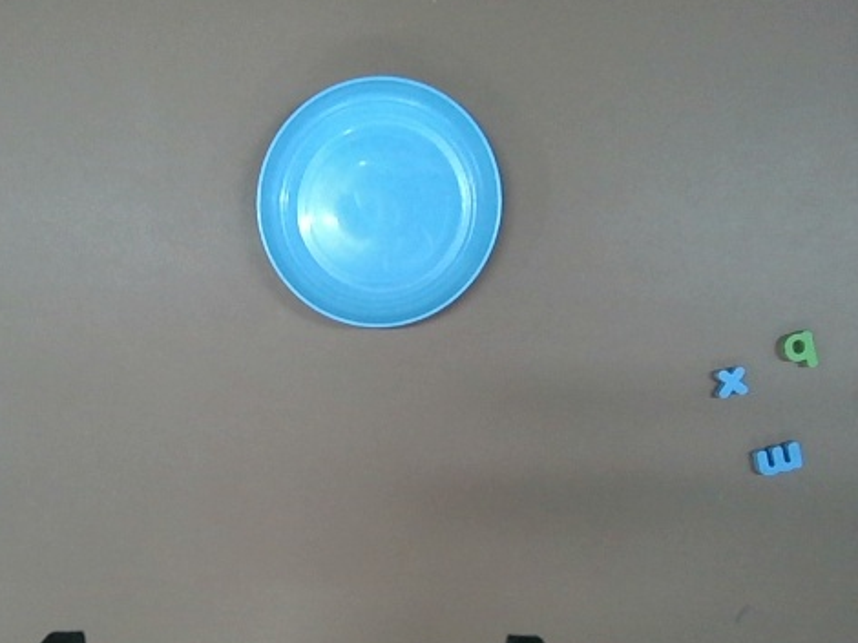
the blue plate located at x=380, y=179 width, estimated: 199 mm
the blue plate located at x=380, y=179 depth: 592 mm
